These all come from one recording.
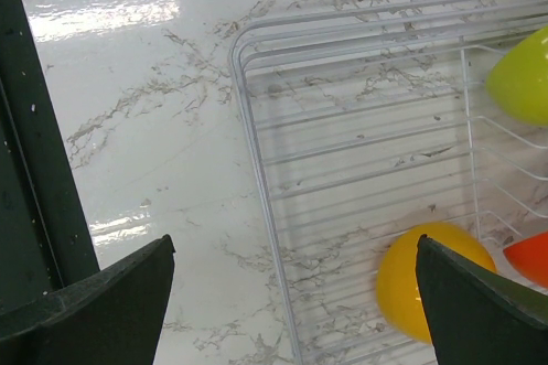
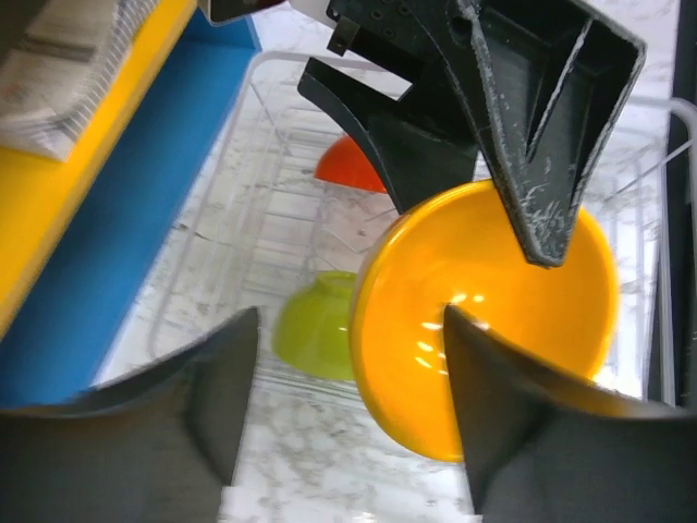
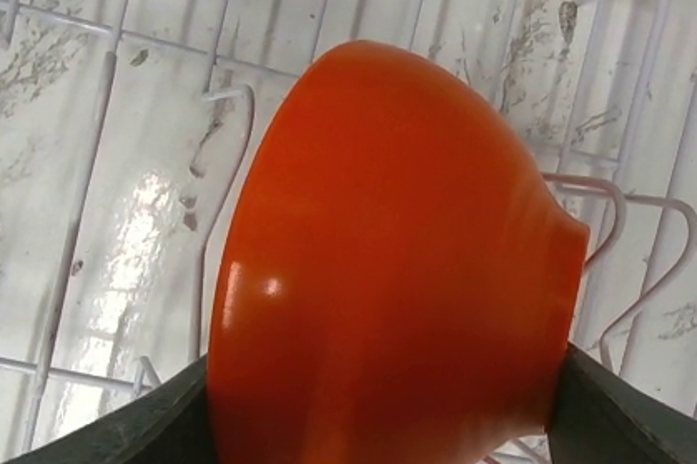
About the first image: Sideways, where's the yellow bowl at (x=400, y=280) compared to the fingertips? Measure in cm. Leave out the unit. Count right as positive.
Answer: 9
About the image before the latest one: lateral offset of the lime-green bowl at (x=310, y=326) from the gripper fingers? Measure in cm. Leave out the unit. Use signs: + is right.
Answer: -3
